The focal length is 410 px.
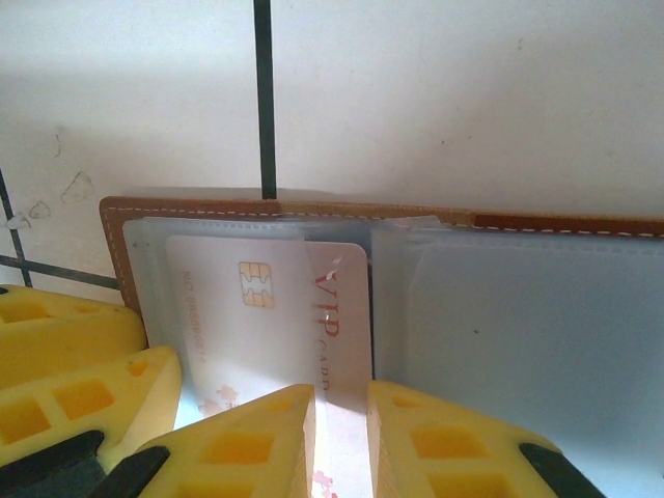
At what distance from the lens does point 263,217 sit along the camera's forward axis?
0.319 feet

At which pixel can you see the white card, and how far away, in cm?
[265,322], 10.0 cm

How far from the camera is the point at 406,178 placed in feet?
0.280

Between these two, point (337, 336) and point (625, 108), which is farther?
point (337, 336)

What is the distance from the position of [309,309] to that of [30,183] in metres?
0.102

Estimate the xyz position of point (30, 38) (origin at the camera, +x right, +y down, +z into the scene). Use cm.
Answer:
(-8.1, -5.7, 10.9)

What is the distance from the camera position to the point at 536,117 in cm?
7.3

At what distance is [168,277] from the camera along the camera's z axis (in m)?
0.108

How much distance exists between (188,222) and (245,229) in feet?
0.054

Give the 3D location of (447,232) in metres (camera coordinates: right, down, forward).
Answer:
(0.023, -0.004, 0.082)

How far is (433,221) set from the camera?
8.5cm

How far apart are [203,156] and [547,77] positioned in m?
0.076

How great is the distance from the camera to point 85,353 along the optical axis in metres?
0.114

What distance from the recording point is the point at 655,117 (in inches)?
2.65

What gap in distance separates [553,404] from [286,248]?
66 millimetres

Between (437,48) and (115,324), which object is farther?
(115,324)

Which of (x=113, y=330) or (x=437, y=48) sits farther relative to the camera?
(x=113, y=330)

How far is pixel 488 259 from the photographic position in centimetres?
8.1
